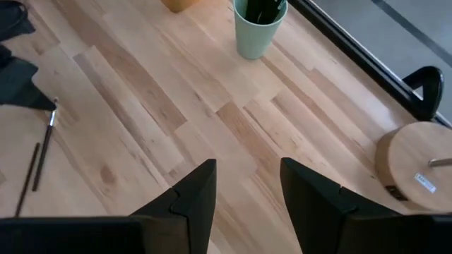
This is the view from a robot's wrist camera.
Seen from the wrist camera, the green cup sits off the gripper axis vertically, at 2.6 inches up.
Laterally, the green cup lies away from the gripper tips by 1.1 inches right.
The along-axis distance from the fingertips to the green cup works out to 11.2 inches.
